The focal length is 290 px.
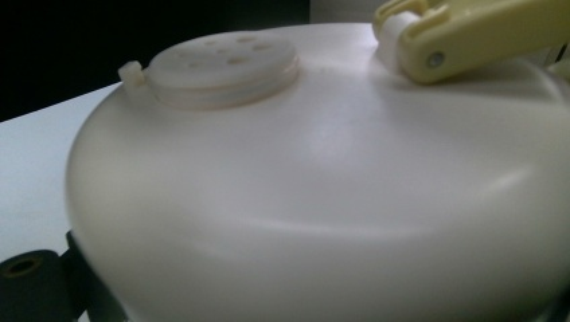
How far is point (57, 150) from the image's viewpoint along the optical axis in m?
0.259

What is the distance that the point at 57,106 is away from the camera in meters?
0.339

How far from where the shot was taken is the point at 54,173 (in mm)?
232

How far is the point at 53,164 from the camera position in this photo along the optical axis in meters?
0.243

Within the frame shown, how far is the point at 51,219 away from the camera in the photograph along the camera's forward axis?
0.191m

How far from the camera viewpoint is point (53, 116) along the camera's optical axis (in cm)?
31.9

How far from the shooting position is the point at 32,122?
1.013 ft

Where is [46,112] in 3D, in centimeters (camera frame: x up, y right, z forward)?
(5.5, -27.1, 33.0)

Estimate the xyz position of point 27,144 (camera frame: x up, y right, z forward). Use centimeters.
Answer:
(1.6, -24.2, 27.3)

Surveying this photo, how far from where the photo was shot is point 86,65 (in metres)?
0.749

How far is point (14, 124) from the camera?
311 millimetres

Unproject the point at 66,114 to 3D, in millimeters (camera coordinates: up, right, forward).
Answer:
(51, -239, 319)
